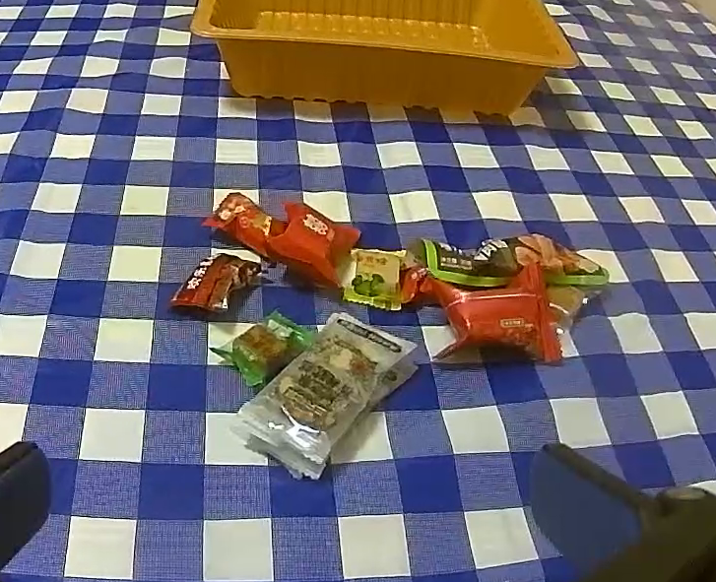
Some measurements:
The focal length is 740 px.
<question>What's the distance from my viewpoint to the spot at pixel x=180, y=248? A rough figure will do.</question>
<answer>41 centimetres.</answer>
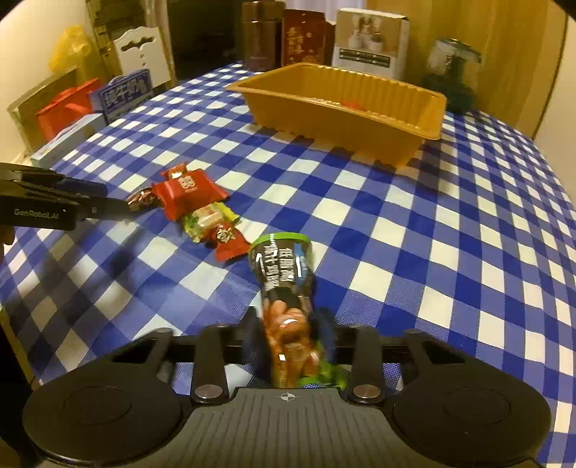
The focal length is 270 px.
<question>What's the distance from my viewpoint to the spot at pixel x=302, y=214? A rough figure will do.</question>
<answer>24 centimetres.</answer>
